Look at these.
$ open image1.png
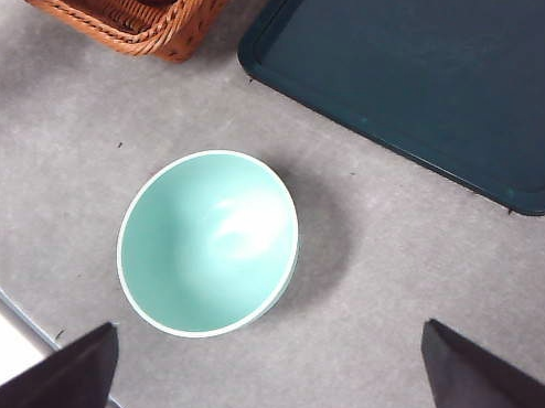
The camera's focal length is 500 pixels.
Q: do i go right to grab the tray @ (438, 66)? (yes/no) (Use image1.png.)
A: Yes.
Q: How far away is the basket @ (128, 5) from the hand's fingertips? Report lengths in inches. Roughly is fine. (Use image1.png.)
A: 17 inches.
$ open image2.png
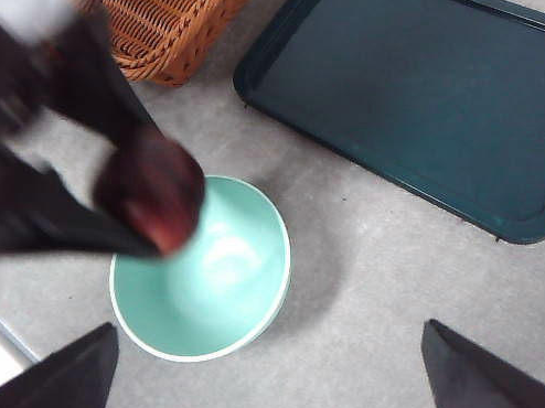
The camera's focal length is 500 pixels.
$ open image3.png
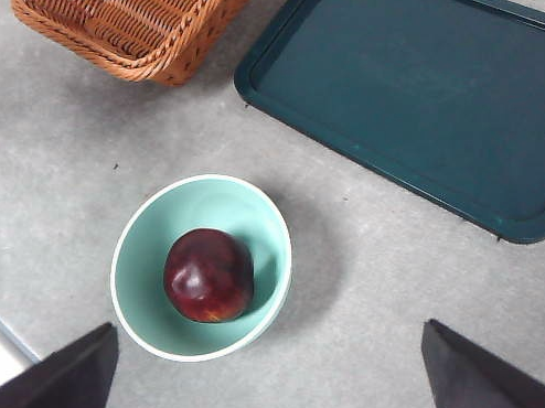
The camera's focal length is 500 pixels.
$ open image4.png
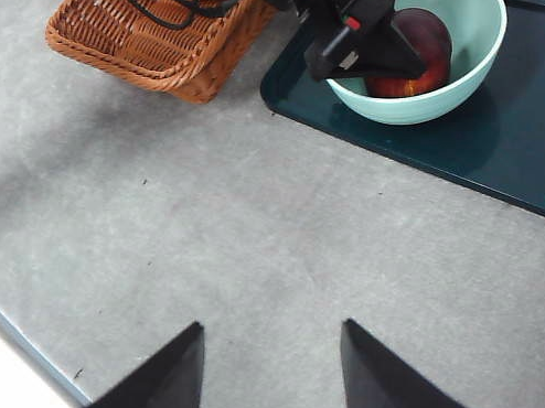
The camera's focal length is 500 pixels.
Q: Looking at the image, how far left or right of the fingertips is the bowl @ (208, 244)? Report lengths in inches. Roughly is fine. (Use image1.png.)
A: 2 inches to the left.
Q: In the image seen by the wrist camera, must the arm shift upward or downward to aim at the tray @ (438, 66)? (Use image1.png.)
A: Up.
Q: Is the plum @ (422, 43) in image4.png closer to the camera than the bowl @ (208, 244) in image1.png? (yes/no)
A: Yes.
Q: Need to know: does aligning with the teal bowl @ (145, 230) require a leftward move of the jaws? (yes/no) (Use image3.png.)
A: Yes.
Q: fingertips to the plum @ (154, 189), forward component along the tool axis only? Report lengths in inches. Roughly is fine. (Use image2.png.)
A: 4 inches.
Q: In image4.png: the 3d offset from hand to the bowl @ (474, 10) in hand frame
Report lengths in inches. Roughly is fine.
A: 5 inches to the right, 3 inches up, 10 inches forward.
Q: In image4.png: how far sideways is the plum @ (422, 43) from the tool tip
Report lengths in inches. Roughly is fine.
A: 4 inches to the right.
